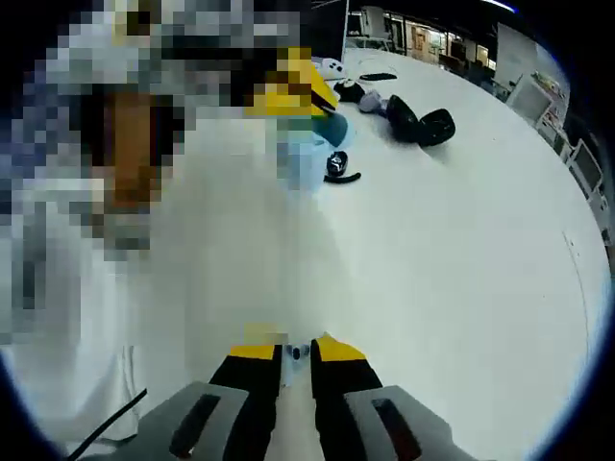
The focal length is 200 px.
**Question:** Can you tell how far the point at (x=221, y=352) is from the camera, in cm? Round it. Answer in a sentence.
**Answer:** I'd estimate 13 cm.

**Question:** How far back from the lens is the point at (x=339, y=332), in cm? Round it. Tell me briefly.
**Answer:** Depth: 12 cm.

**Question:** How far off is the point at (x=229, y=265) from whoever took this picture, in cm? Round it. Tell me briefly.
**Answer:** Somewhere near 16 cm.

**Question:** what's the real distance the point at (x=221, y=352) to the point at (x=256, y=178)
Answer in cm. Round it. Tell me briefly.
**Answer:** Around 18 cm, point to point.

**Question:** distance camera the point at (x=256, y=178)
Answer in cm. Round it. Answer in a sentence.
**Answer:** That's 22 cm.

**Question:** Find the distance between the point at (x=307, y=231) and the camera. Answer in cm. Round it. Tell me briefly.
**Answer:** 17 cm from the camera.

